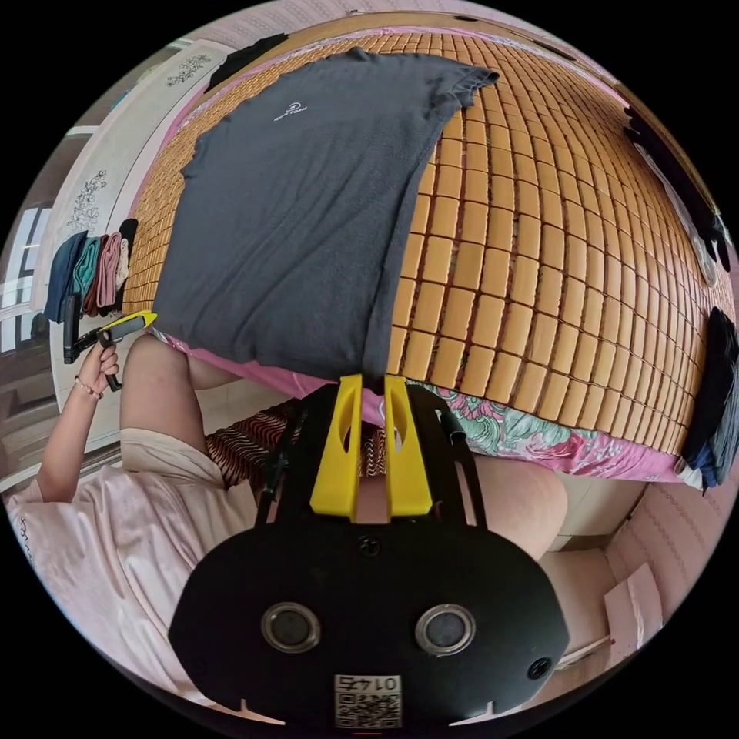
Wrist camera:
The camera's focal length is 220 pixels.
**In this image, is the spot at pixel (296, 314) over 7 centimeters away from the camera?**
yes

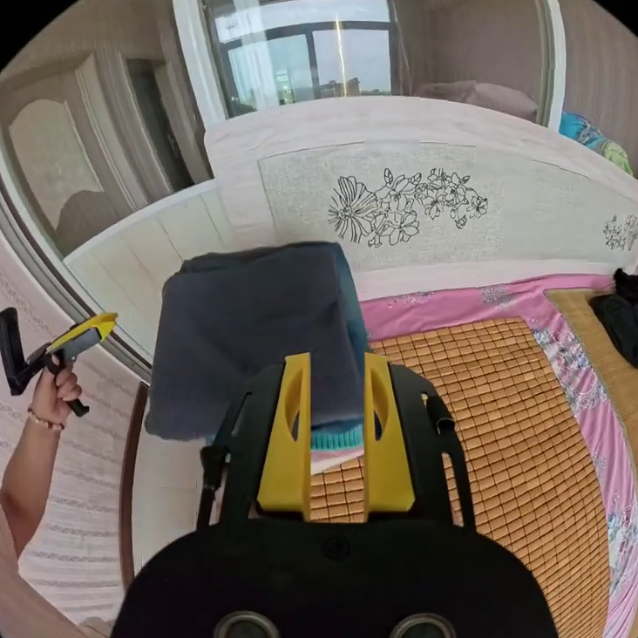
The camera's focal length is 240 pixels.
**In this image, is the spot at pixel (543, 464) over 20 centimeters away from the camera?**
yes

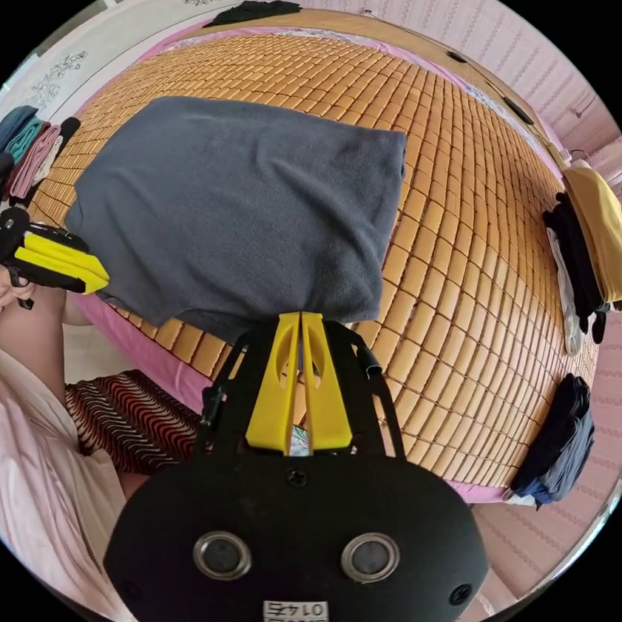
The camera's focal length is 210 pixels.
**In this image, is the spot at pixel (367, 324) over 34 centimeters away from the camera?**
no

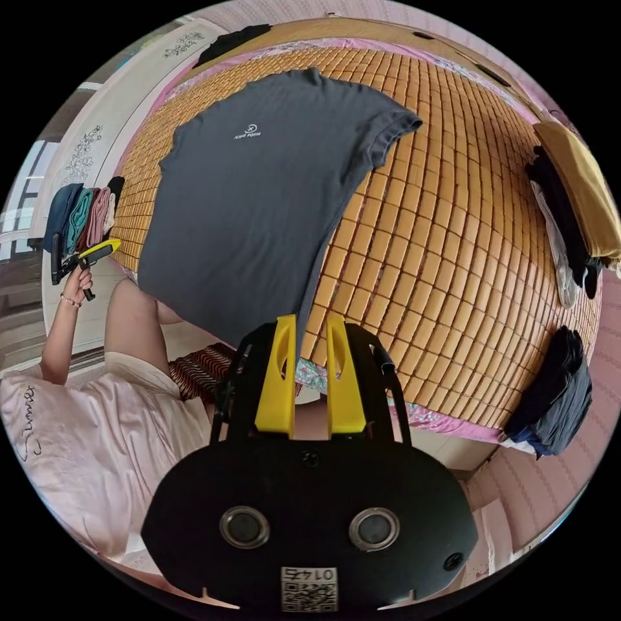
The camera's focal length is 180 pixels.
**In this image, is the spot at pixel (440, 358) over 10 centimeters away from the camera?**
yes

